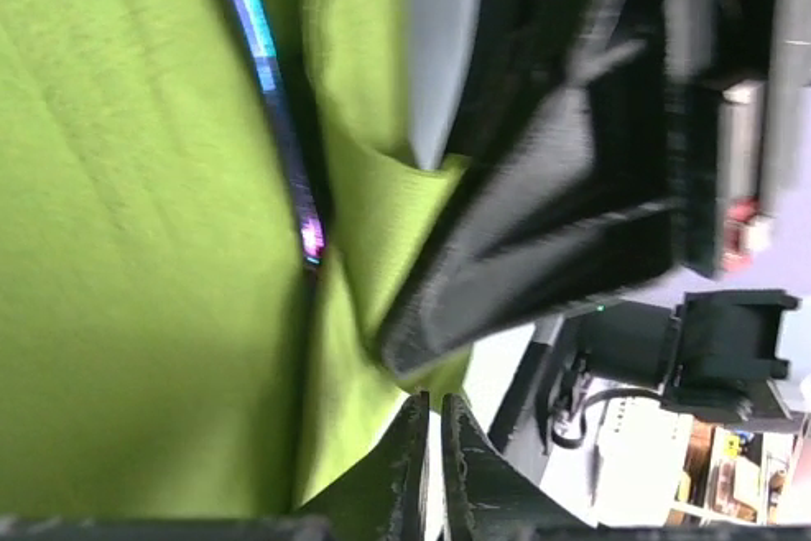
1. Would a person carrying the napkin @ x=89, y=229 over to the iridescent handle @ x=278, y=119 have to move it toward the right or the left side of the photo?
right
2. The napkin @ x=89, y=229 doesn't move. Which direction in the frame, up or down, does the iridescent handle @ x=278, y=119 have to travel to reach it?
down
